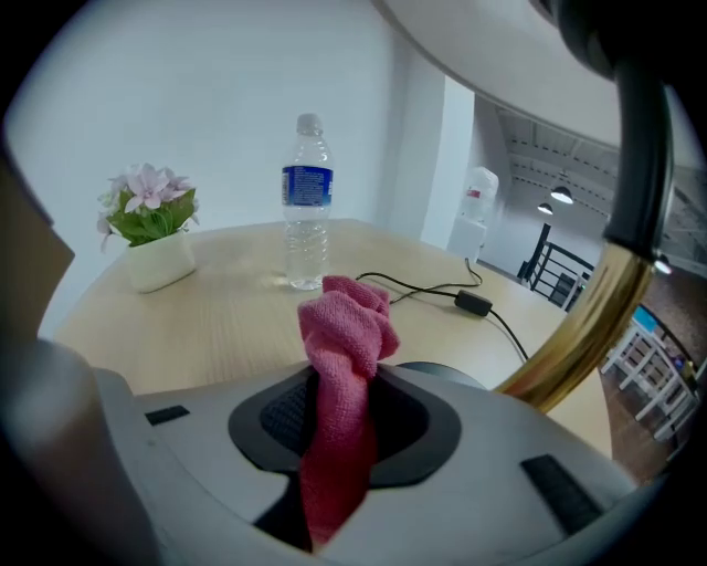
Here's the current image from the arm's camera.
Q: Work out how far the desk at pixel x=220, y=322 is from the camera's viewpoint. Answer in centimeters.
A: I'd estimate 16.7 centimeters.
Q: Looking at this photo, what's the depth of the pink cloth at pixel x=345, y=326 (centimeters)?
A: It's 8.8 centimeters away.
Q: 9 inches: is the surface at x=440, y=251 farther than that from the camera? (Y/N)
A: Y
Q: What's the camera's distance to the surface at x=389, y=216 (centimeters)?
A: Roughly 105.6 centimeters.
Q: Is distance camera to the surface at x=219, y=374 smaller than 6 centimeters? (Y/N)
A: N
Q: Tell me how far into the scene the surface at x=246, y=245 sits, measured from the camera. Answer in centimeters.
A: The surface at x=246, y=245 sits about 36.9 centimeters away.
